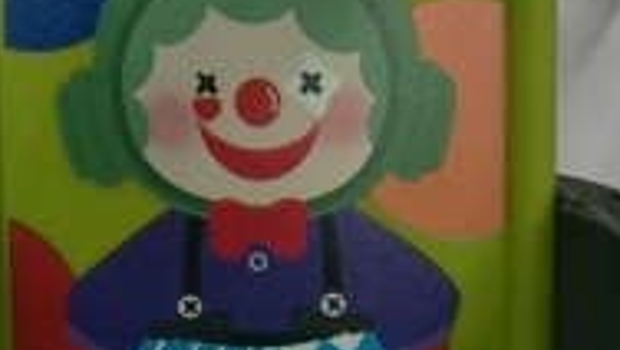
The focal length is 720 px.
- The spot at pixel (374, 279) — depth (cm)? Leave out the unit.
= 8.6
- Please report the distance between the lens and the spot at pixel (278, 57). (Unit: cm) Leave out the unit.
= 8.2
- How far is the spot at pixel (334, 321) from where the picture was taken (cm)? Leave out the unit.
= 8.5
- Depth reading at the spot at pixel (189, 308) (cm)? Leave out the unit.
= 8.3
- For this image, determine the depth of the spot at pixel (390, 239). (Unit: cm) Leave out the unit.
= 8.6
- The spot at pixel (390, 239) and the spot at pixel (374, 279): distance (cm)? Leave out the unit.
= 0.5
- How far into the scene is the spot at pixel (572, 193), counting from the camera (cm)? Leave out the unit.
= 9.0
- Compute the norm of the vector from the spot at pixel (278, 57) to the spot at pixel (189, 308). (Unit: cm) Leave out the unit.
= 3.1
